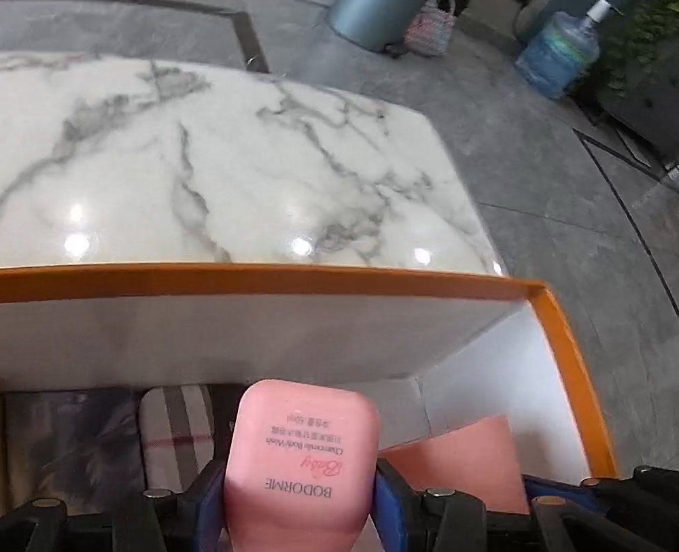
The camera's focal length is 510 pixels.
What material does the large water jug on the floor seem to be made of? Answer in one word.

Plastic

Work out whether the spot at pixel (482, 178) or the white marble table @ (98, 170) is the more distant one.

The spot at pixel (482, 178).

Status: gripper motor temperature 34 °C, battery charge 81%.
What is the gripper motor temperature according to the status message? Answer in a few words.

34 °C

How long would a straight line from the white marble table @ (98, 170) to the orange-rimmed white box @ (166, 279) be? No need to be exact. Write numbers in words.

Nineteen centimetres.

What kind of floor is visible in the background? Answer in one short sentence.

The floor is covered with grey tiles.

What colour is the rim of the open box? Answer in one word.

Orange

